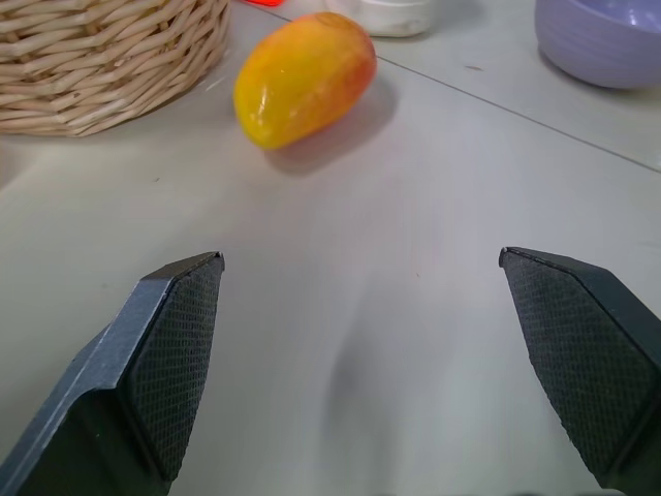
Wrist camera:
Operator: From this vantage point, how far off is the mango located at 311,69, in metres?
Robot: 0.210 m.
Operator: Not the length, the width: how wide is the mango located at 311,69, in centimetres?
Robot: 5.9 cm.
